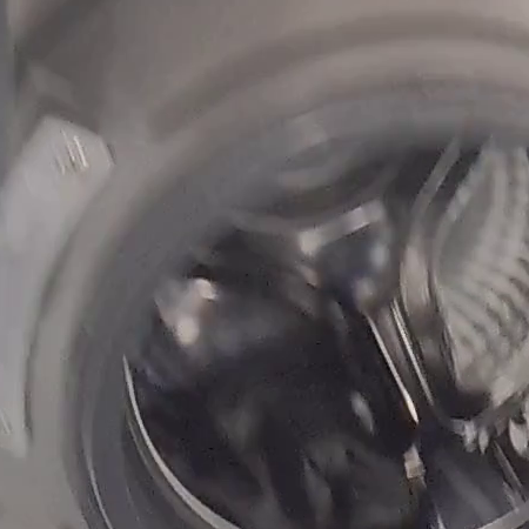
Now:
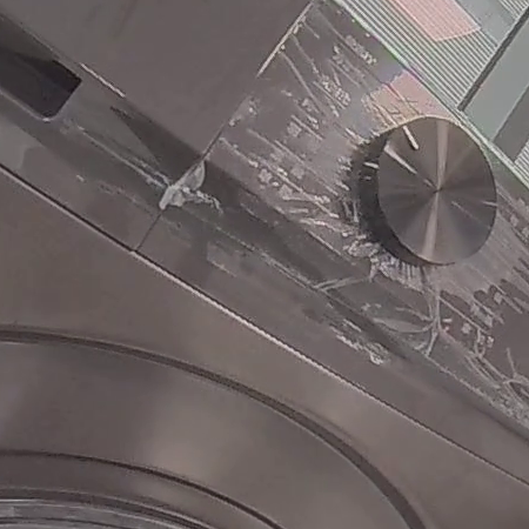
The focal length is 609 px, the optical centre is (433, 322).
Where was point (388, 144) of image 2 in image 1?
out of view
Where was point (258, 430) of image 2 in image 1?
out of view
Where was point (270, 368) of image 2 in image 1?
out of view
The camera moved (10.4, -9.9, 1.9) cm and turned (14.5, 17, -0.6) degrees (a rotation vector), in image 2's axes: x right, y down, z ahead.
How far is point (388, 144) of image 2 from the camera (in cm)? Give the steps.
Match in image 1: out of view, so can't triangulate
Estimated depth ≈ 22.7 cm
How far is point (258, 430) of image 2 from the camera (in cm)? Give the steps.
Match in image 1: out of view, so can't triangulate
Estimated depth ≈ 23.8 cm
